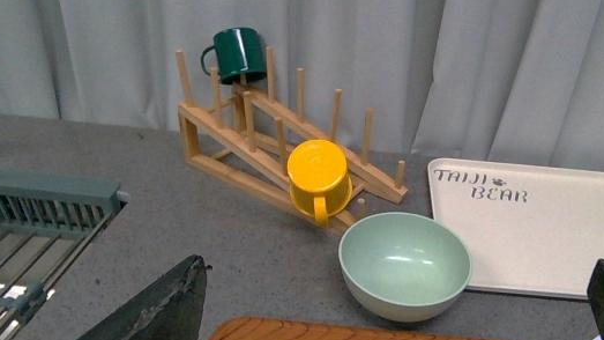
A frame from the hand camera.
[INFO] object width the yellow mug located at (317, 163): 6.7 cm
